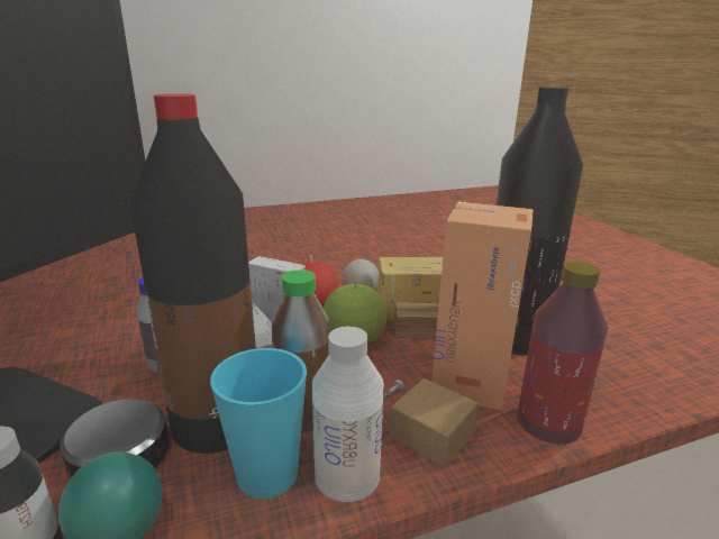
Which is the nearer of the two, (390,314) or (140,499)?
(140,499)

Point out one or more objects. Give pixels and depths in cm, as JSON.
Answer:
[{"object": "ball", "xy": [111, 499], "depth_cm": 33.7}, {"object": "box", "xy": [480, 299], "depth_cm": 47.5}, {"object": "bottle", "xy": [552, 197], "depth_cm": 53.1}, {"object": "block", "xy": [416, 320], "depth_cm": 63.4}]

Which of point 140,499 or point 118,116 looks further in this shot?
point 118,116

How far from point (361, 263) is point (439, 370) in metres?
0.253

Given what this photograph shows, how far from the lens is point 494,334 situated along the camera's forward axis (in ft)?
1.588

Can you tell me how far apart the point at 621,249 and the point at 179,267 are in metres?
0.866

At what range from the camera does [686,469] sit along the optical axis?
58.68 inches

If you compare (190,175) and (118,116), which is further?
(118,116)

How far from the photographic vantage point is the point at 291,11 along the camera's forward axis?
1049 mm

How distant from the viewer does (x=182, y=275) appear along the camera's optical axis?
0.382 meters

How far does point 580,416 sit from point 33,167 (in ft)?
1.868

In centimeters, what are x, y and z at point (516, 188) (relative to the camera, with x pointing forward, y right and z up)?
(54.3, 17.3, 9.0)

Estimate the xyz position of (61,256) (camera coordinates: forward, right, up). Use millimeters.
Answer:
(510, -310, 13)

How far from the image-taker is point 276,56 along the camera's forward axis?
1073mm

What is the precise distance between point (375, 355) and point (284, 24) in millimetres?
795

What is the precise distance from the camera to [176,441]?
464 millimetres

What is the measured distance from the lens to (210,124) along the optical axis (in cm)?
107.8

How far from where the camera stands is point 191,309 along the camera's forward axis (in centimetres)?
39.5
